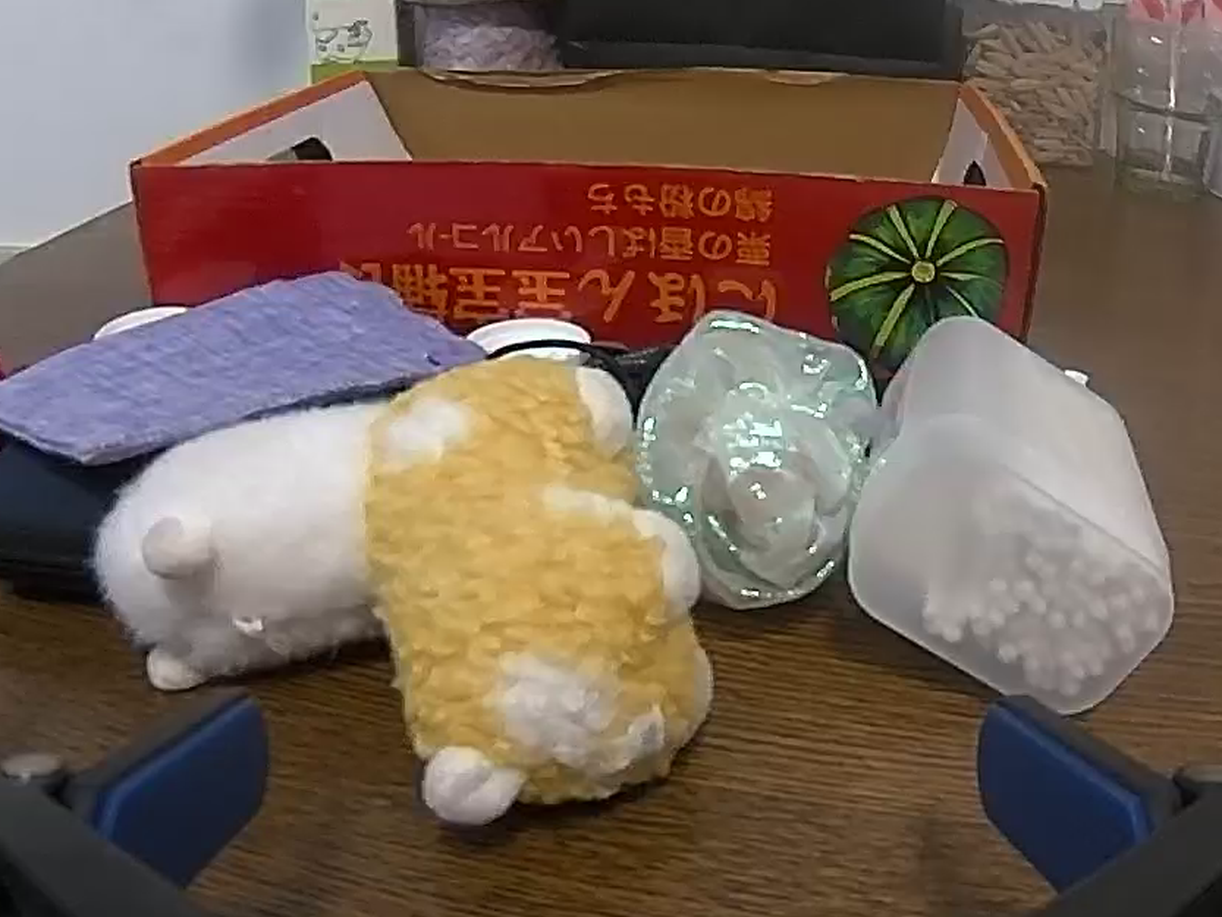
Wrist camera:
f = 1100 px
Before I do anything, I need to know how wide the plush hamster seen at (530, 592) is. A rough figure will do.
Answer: 6cm
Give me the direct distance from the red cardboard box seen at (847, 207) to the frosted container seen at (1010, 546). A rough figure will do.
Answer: 17cm
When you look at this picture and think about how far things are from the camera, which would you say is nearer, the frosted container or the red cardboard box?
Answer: The frosted container
